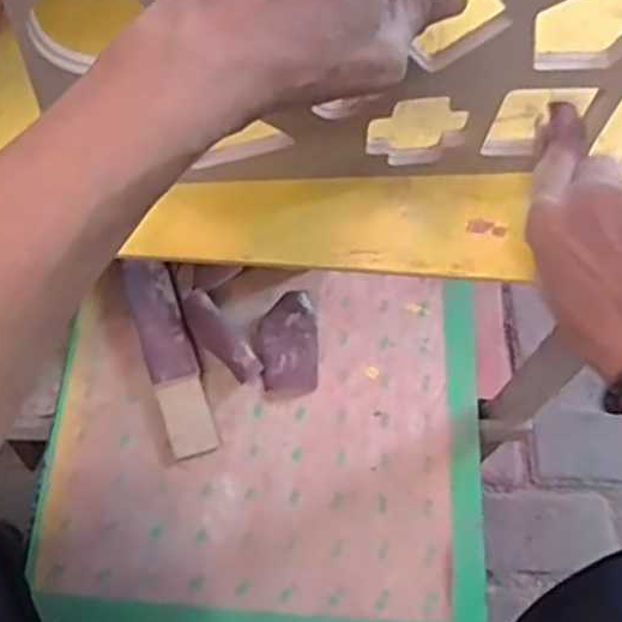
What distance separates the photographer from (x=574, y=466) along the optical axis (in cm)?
100.4

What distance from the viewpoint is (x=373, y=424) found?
77.6 cm

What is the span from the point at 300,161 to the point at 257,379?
371 mm

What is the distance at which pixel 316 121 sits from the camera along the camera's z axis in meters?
0.423

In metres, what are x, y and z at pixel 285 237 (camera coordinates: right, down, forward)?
(-0.014, -0.041, 0.449)

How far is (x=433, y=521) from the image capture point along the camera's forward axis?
2.433 ft

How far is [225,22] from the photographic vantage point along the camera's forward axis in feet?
0.921

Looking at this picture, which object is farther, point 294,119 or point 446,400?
point 446,400

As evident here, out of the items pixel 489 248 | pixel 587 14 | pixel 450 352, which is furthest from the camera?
pixel 450 352

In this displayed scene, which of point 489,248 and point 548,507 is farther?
point 548,507

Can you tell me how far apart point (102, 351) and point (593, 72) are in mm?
536

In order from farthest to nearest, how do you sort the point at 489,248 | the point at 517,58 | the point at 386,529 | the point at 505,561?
the point at 505,561
the point at 386,529
the point at 489,248
the point at 517,58

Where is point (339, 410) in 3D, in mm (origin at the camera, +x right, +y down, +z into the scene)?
(27, 96, 781)

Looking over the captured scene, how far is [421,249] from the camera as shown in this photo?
0.449 meters

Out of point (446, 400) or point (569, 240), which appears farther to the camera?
point (446, 400)

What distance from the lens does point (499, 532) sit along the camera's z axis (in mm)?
964

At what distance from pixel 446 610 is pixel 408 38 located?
0.540 m

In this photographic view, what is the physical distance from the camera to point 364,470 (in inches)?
29.85

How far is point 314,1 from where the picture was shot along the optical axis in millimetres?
289

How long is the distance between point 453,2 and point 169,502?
1.731 feet

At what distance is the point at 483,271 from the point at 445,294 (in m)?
0.397

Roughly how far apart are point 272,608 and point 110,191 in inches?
21.11

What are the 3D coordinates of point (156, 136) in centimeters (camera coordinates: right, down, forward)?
(-5.1, -5.8, 26.0)
